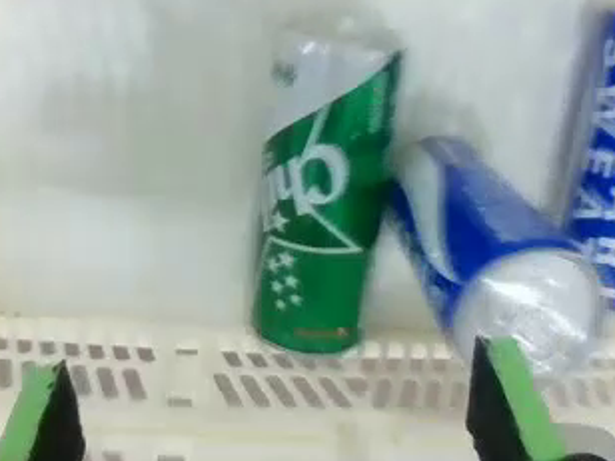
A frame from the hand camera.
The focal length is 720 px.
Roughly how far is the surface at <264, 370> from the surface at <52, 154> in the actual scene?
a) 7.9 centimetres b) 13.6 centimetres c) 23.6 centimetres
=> b
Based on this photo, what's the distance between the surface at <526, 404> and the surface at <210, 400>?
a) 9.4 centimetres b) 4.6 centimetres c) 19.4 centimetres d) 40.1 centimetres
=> c
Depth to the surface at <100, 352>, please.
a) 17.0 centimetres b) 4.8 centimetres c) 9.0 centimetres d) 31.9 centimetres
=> d
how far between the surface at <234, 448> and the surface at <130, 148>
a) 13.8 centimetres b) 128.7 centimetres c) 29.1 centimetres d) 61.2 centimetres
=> a
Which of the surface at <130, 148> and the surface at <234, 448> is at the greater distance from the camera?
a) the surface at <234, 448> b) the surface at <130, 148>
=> b
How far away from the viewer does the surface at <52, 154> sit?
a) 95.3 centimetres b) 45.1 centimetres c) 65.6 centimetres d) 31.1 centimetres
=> d
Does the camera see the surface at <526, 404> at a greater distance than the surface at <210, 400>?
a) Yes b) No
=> b
